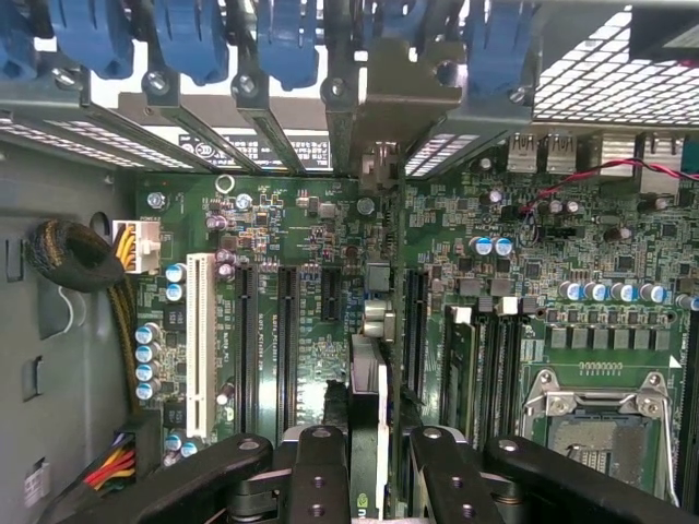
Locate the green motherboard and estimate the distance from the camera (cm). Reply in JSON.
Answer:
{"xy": [306, 295], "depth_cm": 20.9}

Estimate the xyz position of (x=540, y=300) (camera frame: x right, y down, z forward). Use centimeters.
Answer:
(9.4, 1.7, 21.1)

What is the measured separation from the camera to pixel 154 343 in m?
0.206

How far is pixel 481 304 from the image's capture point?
0.638ft

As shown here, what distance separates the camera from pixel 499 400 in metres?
0.213

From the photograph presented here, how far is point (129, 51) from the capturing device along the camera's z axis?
0.294 ft

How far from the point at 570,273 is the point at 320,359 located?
130 millimetres

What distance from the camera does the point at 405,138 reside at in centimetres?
12.6

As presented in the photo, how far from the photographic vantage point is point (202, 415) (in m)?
0.200

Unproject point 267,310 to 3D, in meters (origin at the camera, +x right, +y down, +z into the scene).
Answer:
(-0.040, 0.021, 0.209)

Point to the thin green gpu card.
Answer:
(368, 393)

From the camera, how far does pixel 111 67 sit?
9.0cm

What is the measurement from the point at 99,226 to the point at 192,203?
41mm

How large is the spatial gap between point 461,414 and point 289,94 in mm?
166

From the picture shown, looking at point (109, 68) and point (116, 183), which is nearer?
point (109, 68)

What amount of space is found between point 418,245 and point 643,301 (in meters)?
0.116

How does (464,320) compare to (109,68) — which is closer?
(109,68)

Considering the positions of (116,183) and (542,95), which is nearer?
(542,95)

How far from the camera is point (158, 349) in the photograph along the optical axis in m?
0.207
